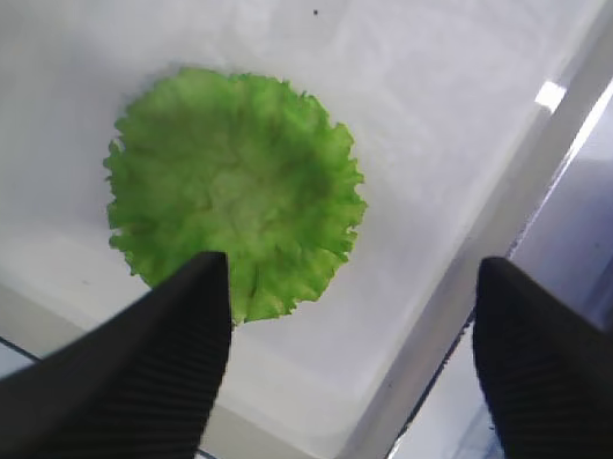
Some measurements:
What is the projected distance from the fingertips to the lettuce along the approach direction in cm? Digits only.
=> 13.0
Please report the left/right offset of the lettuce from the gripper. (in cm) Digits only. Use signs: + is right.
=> -5.6
